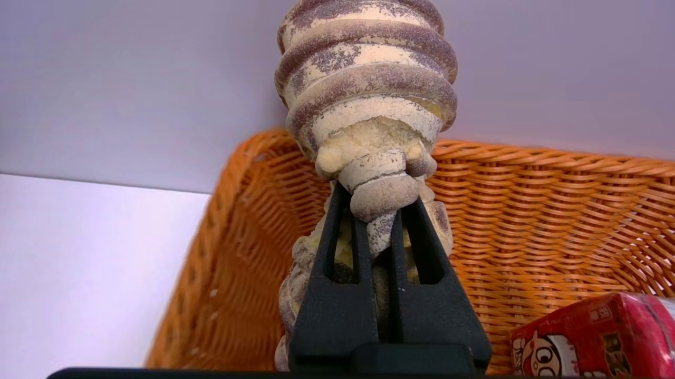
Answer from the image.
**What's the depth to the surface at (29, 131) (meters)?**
0.275 meters

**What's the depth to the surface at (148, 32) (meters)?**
0.198 meters

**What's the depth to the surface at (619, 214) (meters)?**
0.235 meters

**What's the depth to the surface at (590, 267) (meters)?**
0.267 meters

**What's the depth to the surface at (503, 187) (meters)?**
0.227 meters

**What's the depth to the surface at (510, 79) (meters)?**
0.203 meters

